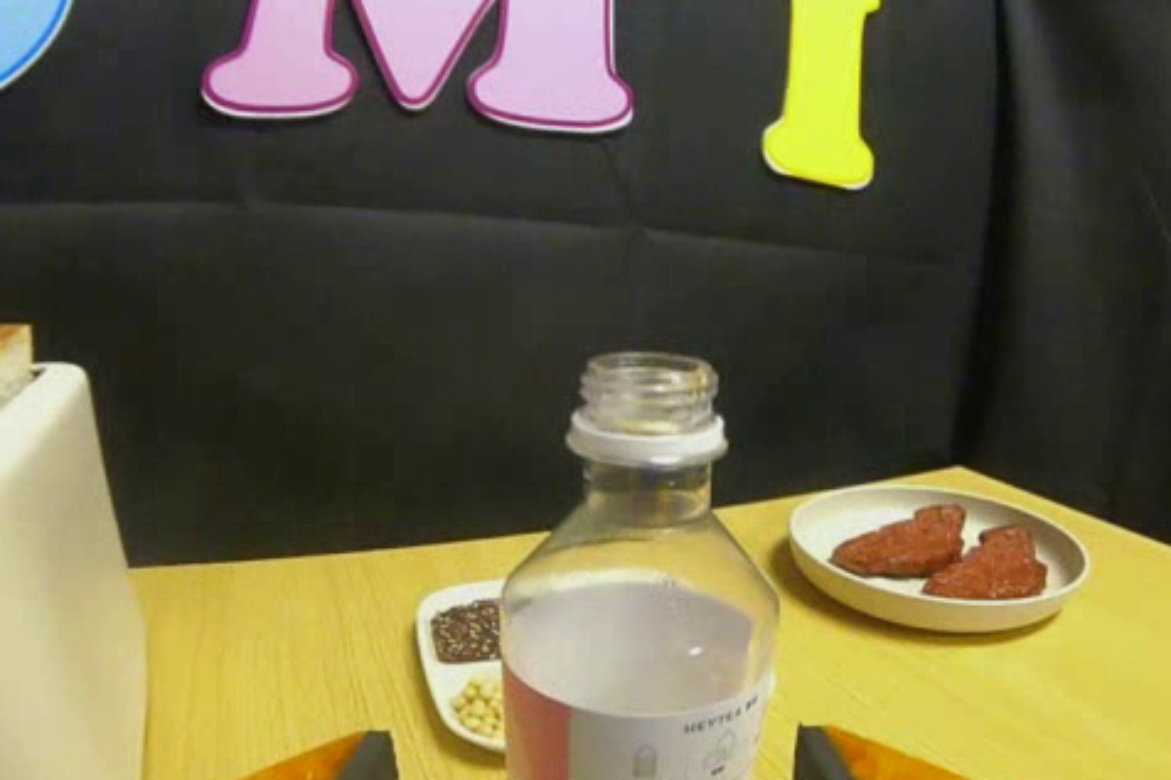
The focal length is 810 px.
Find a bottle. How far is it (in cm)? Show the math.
Location: (640, 601)
Endpoints: (505, 665), (773, 665)
Size in the image = 773 - 505 = 268 px
True size: about 5.5 cm
Depth = focal length * true size / size in the image = 810 * 5.5 / 268 = 16.6 cm
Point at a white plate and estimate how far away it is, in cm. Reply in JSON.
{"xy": [837, 515], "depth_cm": 56.2}
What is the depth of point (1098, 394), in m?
0.916
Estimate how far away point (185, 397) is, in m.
0.486
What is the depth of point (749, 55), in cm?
68.2
